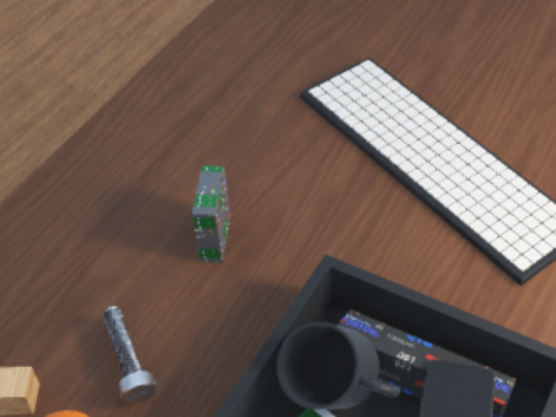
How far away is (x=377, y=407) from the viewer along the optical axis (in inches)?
37.95

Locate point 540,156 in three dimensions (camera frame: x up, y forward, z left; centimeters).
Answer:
(7.2, 121.0, -35.9)

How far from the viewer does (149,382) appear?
3.177 ft

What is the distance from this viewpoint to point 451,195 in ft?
3.77

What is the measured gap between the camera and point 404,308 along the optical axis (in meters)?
0.99

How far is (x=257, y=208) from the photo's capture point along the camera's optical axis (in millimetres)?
1168

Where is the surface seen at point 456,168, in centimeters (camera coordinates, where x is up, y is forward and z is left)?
(5.3, 117.8, -23.6)

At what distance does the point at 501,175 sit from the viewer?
3.827ft

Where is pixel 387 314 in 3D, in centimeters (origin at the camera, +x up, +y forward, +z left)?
(-11.9, 101.0, -12.4)

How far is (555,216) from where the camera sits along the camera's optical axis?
1114mm

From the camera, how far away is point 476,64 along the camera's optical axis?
1344 millimetres

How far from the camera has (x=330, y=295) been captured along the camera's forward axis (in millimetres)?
1044
